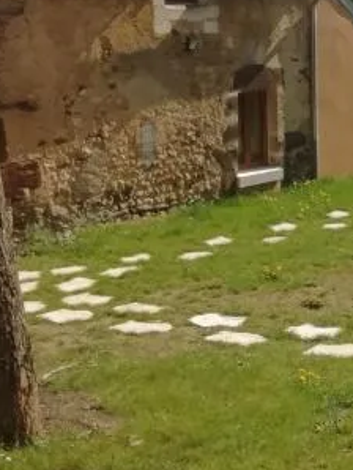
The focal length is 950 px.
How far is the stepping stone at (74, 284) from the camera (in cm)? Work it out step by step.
Endpoints: (57, 287), (95, 281)
Real span ≈ 38.8 cm
Apparent span = √((95 - 57)² + (287 - 281)²) = 38 px
Distance from the camera = focal length · real span / apparent span = 950 · 38.8 / 38 = 970.0 cm
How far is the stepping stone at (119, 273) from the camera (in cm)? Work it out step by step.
Endpoints: (100, 276), (137, 268)
Real span ≈ 40.1 cm
Apparent span = √((137 - 100)² + (276 - 268)²) = 38 px
Distance from the camera = focal length · real span / apparent span = 950 · 40.1 / 38 = 1002.5 cm
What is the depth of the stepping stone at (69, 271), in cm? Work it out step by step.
Endpoints: (51, 273), (86, 267)
Real span ≈ 38.4 cm
Apparent span = √((86 - 51)² + (273 - 267)²) = 36 px
Distance from the camera = focal length · real span / apparent span = 950 · 38.4 / 36 = 1013.3 cm
